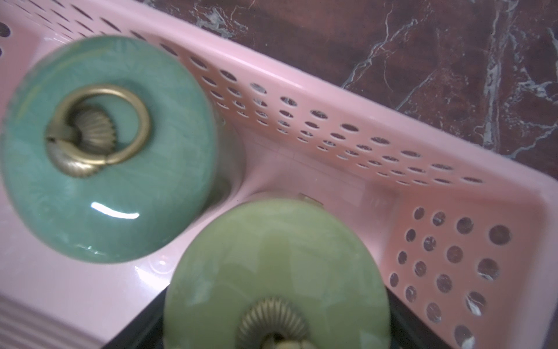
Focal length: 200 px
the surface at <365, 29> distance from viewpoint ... 0.160 m
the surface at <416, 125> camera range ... 0.074 m
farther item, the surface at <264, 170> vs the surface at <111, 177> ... the surface at <264, 170>
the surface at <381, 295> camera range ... 0.068 m
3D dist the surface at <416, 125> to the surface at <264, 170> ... 0.101 m
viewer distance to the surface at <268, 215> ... 0.069 m
